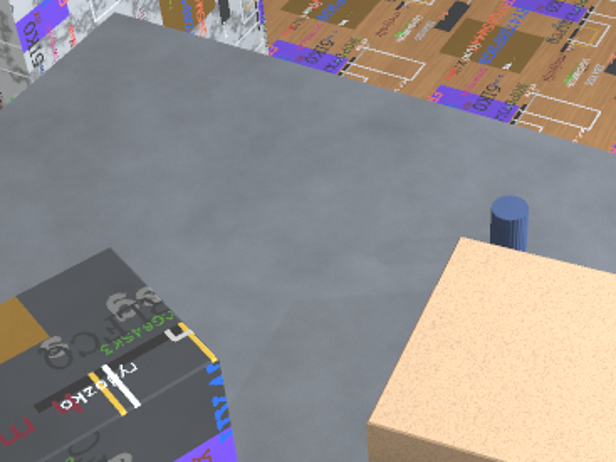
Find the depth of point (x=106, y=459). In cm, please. 37.7 cm.
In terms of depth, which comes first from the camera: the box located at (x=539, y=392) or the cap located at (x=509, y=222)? The box.
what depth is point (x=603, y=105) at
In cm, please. 223.0 cm.
